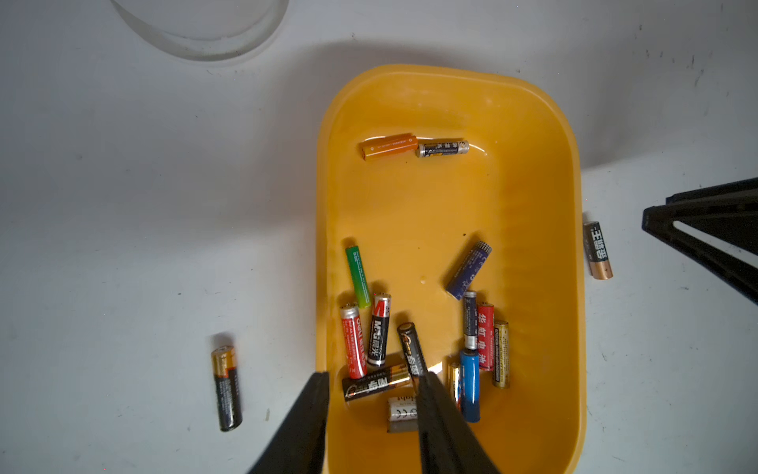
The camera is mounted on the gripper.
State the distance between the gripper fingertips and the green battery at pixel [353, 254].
11 centimeters.
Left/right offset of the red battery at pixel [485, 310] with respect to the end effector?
Right: 9 centimeters.
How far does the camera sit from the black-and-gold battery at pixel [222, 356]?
18 centimeters.
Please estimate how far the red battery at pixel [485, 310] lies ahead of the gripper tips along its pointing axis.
10 centimeters.
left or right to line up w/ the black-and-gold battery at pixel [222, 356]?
Left.
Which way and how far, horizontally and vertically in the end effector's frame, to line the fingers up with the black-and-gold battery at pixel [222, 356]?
Left: 10 centimeters, down: 6 centimeters.
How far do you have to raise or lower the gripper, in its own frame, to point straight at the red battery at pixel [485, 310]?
Down: 6 centimeters.
